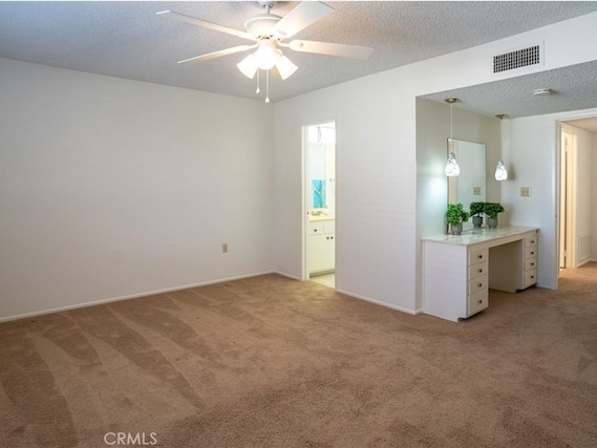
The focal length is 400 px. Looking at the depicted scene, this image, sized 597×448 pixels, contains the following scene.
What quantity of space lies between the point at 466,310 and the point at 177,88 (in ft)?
13.0

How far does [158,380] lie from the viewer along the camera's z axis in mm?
2626

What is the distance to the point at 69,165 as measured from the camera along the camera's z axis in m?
4.10

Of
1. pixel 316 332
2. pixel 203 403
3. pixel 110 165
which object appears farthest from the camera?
pixel 110 165

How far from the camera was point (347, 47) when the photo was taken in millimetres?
2434

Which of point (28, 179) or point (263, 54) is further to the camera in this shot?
point (28, 179)

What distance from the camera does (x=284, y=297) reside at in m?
4.50

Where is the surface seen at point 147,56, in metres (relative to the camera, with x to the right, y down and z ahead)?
(-1.35, -1.50, 3.61)

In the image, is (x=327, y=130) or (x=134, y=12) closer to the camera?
(x=134, y=12)

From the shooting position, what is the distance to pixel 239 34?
2339 mm

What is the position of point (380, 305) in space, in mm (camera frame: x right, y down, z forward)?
(863, 860, 4149)

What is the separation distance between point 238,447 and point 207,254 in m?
3.33

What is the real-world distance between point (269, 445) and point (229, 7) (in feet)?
8.46

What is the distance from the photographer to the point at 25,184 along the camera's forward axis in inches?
152

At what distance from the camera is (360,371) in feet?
8.83

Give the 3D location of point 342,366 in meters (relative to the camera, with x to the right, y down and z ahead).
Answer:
(0.31, 1.00, 2.78)

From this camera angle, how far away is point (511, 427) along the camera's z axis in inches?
80.5

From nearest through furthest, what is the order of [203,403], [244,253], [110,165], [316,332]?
1. [203,403]
2. [316,332]
3. [110,165]
4. [244,253]

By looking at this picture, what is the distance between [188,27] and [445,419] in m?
3.08

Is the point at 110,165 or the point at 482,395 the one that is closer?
the point at 482,395

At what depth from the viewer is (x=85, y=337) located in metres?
3.39

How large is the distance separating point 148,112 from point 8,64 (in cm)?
128

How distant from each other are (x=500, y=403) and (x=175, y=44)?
3.48 meters
